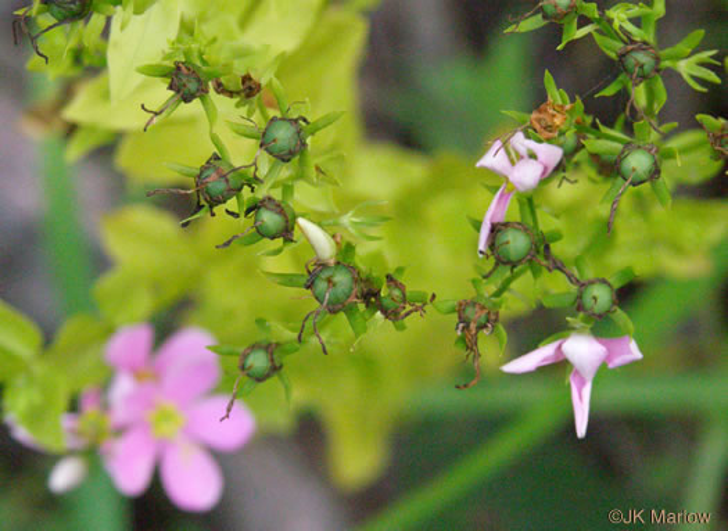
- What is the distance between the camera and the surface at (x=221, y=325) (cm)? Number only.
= 21.2
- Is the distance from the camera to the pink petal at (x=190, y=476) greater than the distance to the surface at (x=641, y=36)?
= Yes
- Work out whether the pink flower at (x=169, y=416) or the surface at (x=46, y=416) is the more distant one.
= pink flower at (x=169, y=416)
